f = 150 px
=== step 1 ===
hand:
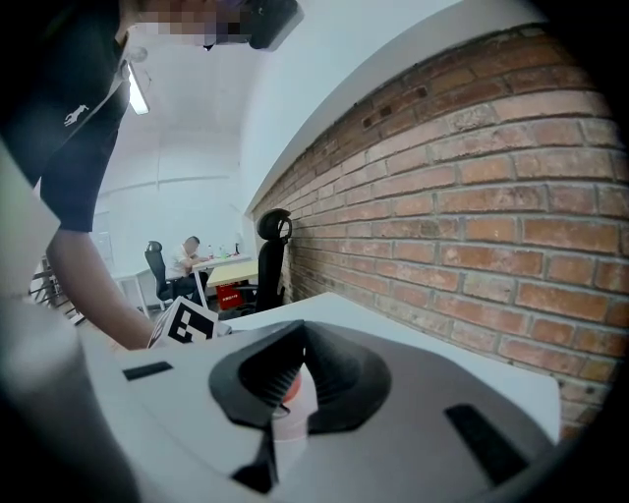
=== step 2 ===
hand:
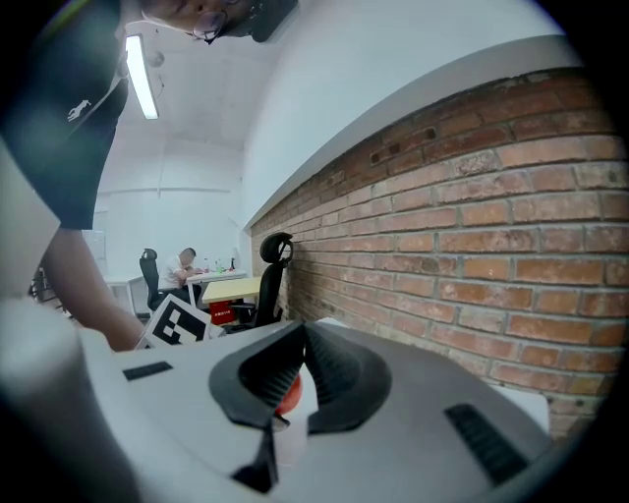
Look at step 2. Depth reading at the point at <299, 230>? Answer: 86.4 centimetres
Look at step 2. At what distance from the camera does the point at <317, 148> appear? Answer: 45.7 centimetres
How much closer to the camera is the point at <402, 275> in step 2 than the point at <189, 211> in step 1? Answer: 143.3 centimetres
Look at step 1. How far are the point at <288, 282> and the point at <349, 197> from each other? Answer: 80.7 centimetres
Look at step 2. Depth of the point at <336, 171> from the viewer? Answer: 57.8 centimetres
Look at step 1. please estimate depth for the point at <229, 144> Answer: 199.9 centimetres
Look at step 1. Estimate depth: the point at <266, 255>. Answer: 63.6 centimetres
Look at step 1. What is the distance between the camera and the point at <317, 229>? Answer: 67.9 centimetres
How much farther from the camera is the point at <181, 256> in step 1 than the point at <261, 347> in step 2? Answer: 138.1 centimetres
